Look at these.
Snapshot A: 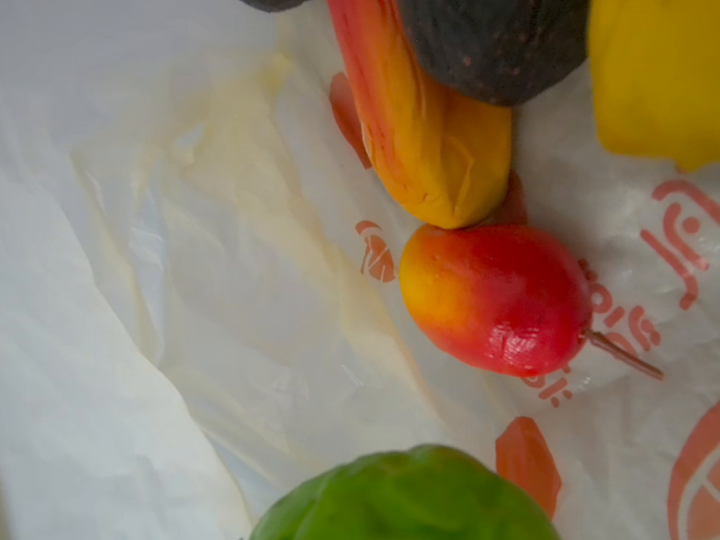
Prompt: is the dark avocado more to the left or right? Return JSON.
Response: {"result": "right"}

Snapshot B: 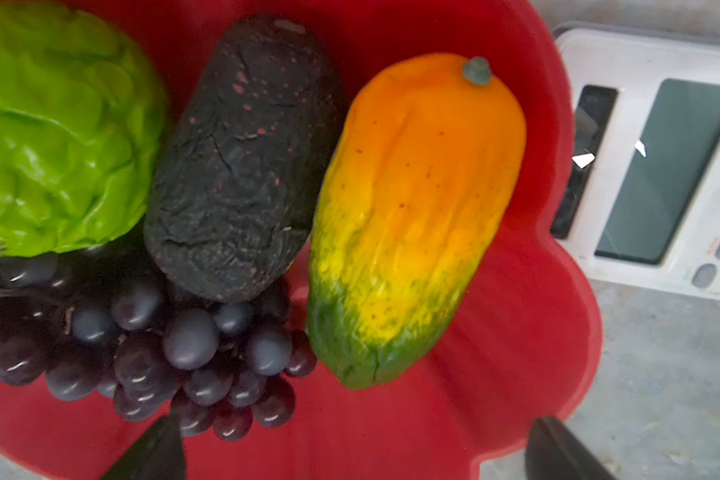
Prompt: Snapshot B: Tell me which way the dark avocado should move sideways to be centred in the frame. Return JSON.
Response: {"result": "right"}

